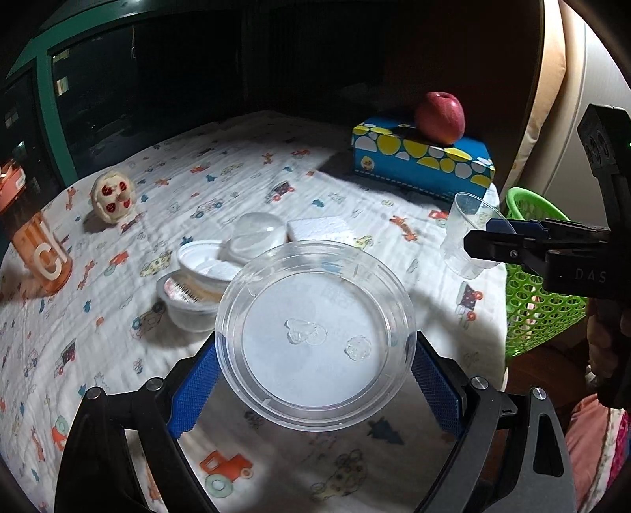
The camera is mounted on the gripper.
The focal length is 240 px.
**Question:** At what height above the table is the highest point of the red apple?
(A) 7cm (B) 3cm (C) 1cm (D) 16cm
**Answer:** D

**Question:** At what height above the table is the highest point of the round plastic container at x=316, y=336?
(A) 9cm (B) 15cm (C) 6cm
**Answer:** A

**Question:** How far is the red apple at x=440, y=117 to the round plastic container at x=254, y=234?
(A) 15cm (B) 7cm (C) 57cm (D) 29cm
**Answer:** D

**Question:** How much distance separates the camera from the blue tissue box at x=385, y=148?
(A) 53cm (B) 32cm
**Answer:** B

